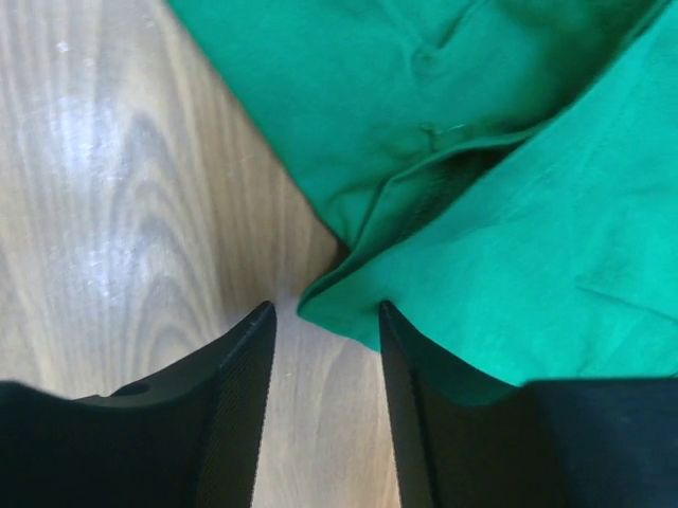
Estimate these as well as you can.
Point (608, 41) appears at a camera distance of 11.0 cm.
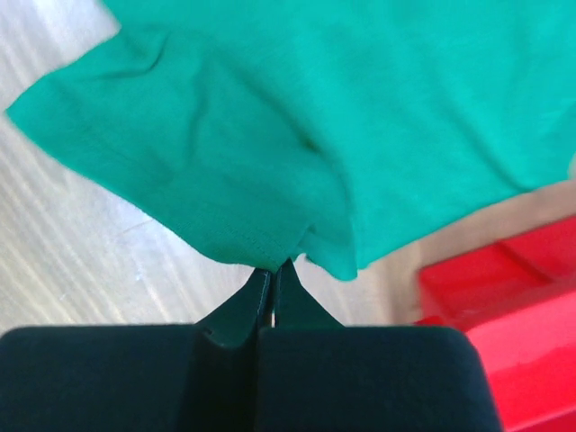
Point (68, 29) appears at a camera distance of 16.1 cm.
